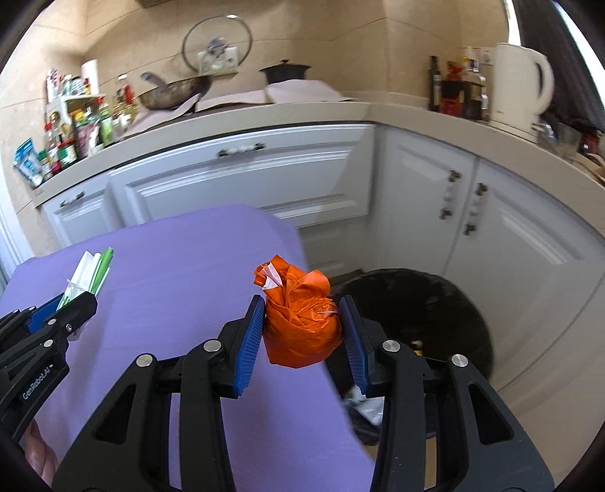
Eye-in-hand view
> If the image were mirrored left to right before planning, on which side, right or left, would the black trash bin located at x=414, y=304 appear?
left
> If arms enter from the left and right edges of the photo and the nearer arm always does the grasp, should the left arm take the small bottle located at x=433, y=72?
no
